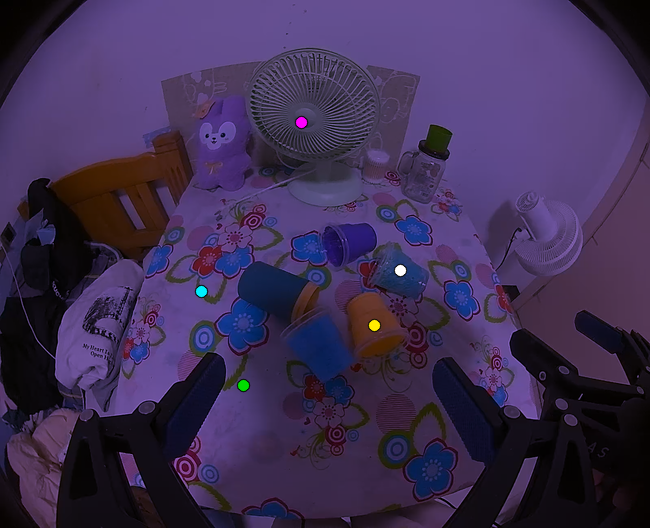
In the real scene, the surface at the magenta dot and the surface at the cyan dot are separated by 12 in, point to point.
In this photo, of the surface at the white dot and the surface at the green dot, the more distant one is the surface at the white dot.
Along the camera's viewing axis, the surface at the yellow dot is 12 in out.
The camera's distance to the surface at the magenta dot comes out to 13 in.
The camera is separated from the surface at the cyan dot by 15 in.
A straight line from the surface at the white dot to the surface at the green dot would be 11 in long.
